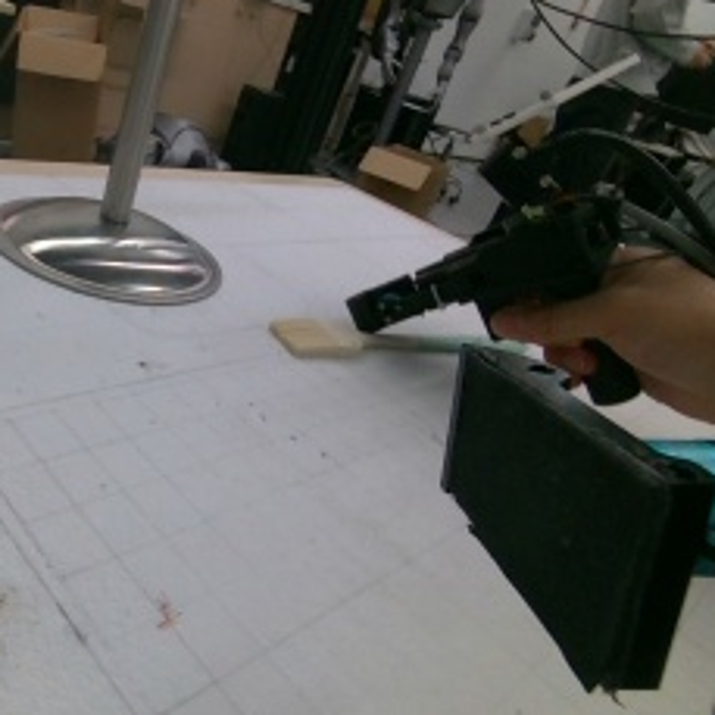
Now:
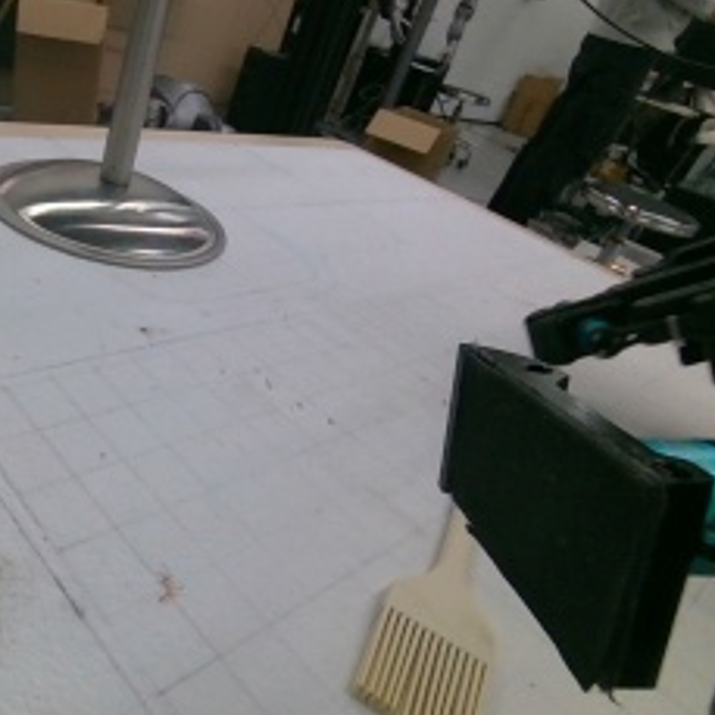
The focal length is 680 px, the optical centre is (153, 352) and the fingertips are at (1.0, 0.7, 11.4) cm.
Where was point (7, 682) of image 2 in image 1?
[12, 704]
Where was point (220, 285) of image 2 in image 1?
[216, 321]
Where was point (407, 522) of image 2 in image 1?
[398, 553]
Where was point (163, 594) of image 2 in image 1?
[162, 621]
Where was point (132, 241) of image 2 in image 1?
[132, 278]
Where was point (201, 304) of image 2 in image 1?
[198, 339]
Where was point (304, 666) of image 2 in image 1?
[297, 691]
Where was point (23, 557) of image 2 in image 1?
[27, 584]
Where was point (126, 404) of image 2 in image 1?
[125, 436]
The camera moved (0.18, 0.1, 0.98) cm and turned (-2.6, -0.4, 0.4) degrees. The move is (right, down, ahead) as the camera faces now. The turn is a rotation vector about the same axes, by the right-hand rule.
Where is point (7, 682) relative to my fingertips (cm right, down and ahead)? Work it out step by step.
Match in image 1: (12, 704)
Lens distortion: small
With the camera's turn undone = (12, 704) rotated by (2.6, 0.4, -0.4) degrees = (22, 666)
Disparity in y = 666 - 682 = -16 px
Pixels from centre = 666 - 352 = 314 px
Depth = (focal length * move down - pixels from centre * move ahead) / disparity = (680 * 0.1 - 314 * 0.98) / (-16) = (68 - 307.72) / (-16) = -239.72 / (-16) = 15.0 cm
Right of the camera = (x - centre x) * depth / focal length = (7 - 153) * 15.0 / 680 = -3.2 cm
Down from the camera = (y - centre y) * depth / focal length = (682 - 352) * 15.0 / 680 = 7.3 cm
Offset = (right, down, depth) - fingertips = (-3.2, 7.3, 15.0) - (1.0, 0.7, 11.4) = (-4.2, 6.6, 3.6) cm
Would closing now pinch that exact spot? no
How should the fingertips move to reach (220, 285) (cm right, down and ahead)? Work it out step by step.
Match in image 1: (216, 321)
Lens distortion: small
With the camera's turn undone = (216, 321) rotated by (2.6, 0.4, -0.4) degrees = (221, 290)
Disparity in y = 290 - 285 = 5 px, too small to triangulate
Depth by eye ~ 36.6 cm
Right of the camera = (x - centre x) * depth / focal length = (220 - 153) * 36.6 / 680 = 3.6 cm
Down from the camera = (y - centre y) * depth / focal length = (285 - 352) * 36.6 / 680 = -3.6 cm
Offset = (right, down, depth) - fingertips = (3.6, -3.6, 36.6) - (1.0, 0.7, 11.4) = (2.6, -4.3, 25.2) cm
Would closing now pinch that exact spot? no
